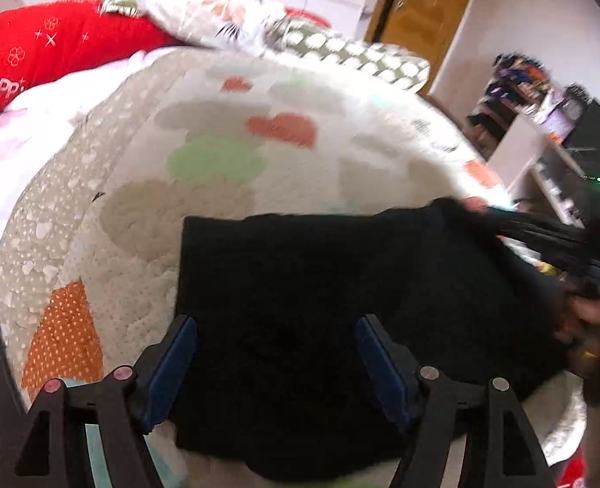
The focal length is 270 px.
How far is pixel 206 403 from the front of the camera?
113 mm

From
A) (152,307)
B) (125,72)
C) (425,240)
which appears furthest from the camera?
(125,72)

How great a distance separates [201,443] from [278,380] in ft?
0.180

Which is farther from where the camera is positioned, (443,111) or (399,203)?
(443,111)

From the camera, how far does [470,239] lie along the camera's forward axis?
0.234m

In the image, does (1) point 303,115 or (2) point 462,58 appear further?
(2) point 462,58

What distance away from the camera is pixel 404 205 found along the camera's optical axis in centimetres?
27.1

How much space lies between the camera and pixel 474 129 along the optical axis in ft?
5.989

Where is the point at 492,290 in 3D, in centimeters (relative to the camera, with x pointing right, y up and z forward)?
(18.3, -4.3, 20.3)

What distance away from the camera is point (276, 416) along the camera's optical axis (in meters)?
0.117

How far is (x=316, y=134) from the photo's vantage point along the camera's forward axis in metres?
0.315

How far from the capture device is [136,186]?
0.197 meters

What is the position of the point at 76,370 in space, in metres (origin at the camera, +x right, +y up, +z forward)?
(-0.127, -0.074, 0.101)

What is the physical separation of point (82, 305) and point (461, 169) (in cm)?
49.9

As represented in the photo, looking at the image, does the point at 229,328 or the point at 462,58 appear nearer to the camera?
the point at 229,328

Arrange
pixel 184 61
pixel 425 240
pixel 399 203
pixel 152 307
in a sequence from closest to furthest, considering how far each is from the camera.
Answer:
pixel 152 307 → pixel 425 240 → pixel 399 203 → pixel 184 61

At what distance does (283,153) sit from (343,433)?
0.834ft

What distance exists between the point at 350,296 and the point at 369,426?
0.266 ft

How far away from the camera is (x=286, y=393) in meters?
0.125

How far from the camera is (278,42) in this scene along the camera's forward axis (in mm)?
512

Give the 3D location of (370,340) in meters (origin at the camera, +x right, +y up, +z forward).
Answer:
(0.028, -0.037, 0.097)

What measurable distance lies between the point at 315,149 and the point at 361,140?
3.38 inches

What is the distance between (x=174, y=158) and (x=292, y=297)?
0.582 feet
